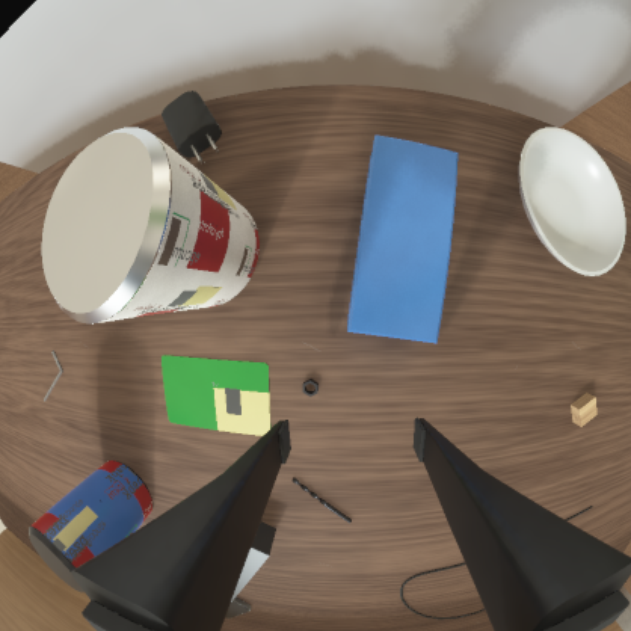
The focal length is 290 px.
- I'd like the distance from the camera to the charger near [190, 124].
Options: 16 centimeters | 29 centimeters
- 16 centimeters
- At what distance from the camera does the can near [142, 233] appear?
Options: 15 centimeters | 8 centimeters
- 8 centimeters
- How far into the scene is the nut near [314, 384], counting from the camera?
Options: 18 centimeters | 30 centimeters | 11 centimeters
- 18 centimeters
